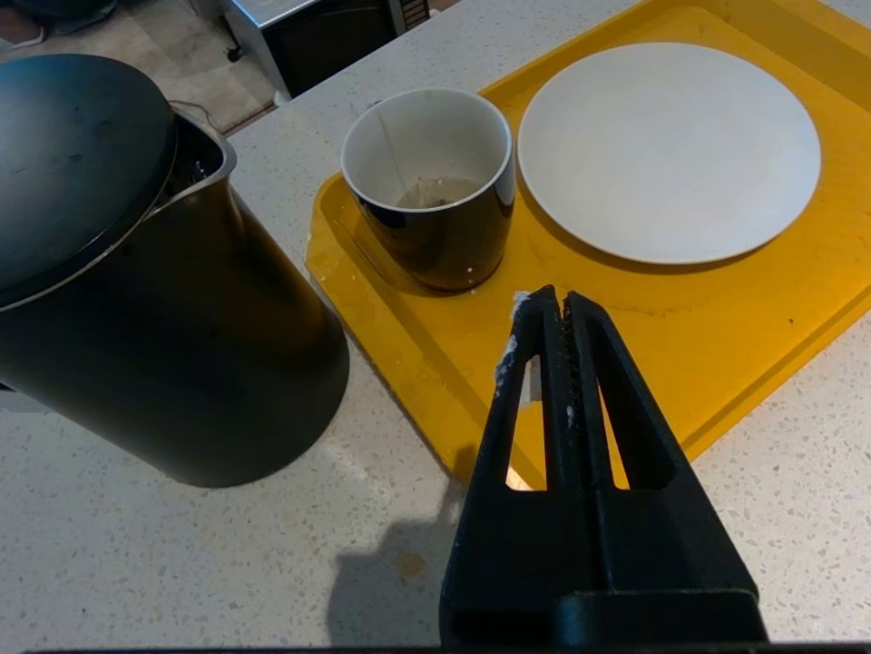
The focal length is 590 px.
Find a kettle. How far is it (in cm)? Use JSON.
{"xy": [106, 273], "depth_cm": 19.3}
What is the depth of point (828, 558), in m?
0.293
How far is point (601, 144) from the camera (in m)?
0.416
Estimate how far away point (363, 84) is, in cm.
47.9
